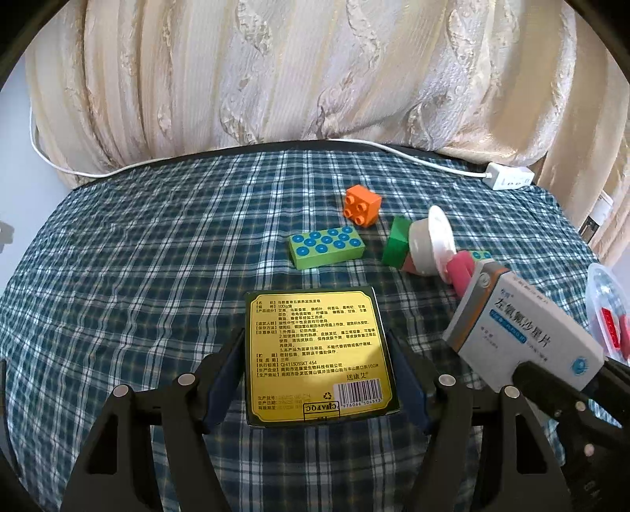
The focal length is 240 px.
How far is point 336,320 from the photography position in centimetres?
11.3

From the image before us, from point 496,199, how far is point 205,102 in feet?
1.727

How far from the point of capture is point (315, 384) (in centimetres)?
9.3

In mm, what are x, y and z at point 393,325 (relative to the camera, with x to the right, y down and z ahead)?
(58, 43, 170)

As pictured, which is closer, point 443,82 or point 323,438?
point 323,438

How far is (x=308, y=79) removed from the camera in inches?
12.12

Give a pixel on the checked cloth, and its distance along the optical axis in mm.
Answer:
(158, 256), 212 mm

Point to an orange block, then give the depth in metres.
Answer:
(361, 205), 0.226 metres

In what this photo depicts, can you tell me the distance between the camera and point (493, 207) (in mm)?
297

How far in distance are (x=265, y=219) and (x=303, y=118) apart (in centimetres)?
23.9

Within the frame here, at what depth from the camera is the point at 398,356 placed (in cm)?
9.7

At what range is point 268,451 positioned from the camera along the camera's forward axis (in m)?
0.110

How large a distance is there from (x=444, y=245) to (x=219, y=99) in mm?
404

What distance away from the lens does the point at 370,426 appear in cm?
12.1

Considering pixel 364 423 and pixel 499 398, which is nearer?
pixel 499 398

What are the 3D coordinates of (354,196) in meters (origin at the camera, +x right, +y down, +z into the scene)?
(0.038, -0.070, 0.232)

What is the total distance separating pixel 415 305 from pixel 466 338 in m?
0.057

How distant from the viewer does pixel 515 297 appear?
0.310 ft

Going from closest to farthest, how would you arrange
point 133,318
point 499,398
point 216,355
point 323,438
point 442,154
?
point 499,398
point 216,355
point 323,438
point 133,318
point 442,154
